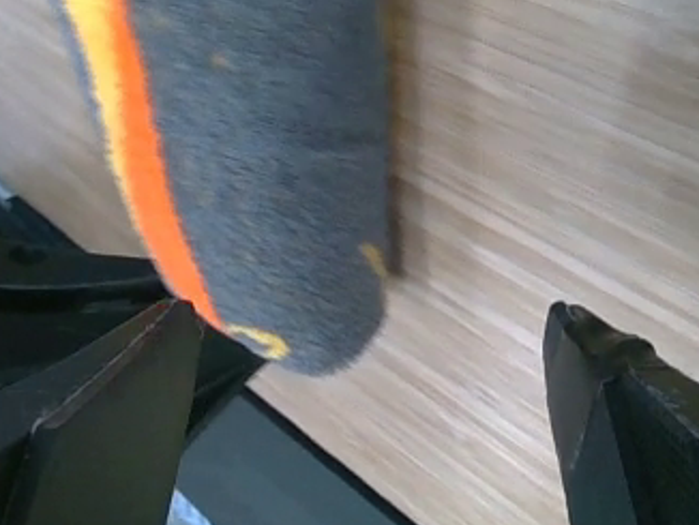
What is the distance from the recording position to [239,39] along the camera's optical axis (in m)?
0.17

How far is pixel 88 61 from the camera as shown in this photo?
0.18 meters

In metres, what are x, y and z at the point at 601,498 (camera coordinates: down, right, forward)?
(0.031, 0.033, 0.111)

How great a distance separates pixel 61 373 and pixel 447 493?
0.18m

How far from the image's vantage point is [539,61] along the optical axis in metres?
0.17

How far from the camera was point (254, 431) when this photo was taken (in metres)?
0.34

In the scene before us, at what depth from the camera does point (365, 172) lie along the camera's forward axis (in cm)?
19.1

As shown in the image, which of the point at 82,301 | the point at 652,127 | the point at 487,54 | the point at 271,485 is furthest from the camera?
the point at 271,485

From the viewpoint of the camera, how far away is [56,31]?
0.32m

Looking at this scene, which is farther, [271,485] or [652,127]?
[271,485]

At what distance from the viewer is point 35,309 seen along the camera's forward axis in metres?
0.23

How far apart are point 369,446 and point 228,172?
13.7 centimetres

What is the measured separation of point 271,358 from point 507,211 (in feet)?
0.23

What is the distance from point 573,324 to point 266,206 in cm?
7.9

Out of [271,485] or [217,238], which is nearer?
[217,238]

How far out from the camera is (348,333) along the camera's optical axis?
0.21 m

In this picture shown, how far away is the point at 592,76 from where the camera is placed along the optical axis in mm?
161

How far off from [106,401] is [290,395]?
0.691 feet

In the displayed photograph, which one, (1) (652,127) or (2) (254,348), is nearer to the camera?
(1) (652,127)

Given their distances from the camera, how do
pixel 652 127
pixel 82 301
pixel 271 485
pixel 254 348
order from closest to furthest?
pixel 652 127
pixel 254 348
pixel 82 301
pixel 271 485

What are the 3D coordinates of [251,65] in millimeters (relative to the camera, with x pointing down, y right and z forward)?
(-40, -20, 167)

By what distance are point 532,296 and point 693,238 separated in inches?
1.83

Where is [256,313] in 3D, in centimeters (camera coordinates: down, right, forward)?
(1.2, -2.2, 19.9)
